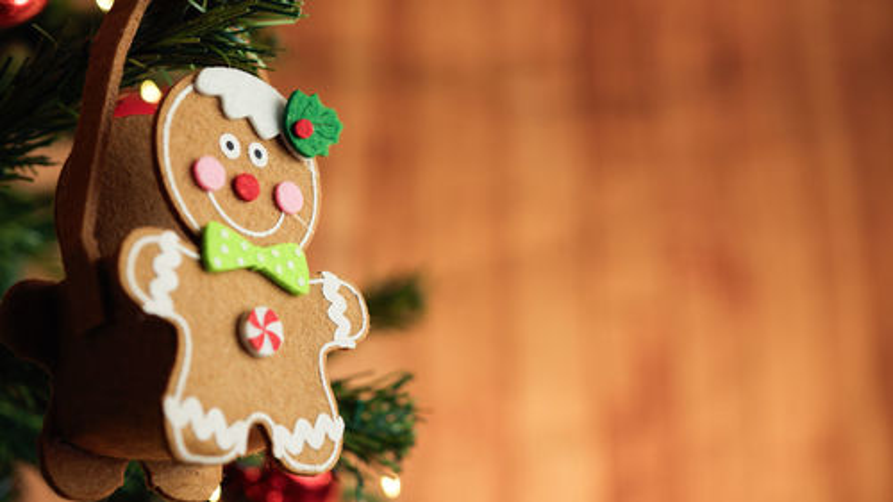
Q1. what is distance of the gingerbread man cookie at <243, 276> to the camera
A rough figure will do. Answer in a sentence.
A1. The gingerbread man cookie at <243, 276> sits 0.43 m from the camera.

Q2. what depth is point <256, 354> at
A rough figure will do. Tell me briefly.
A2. Point <256, 354> appears at a camera distance of 0.42 m.

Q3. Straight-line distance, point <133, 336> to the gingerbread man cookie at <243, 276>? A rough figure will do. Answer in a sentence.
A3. The distance of point <133, 336> from the gingerbread man cookie at <243, 276> is about 0.04 m.

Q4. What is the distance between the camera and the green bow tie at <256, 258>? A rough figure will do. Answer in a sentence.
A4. The green bow tie at <256, 258> is at a depth of 0.42 m.

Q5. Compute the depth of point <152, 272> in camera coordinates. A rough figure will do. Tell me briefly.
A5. The camera depth at point <152, 272> is 0.40 m.

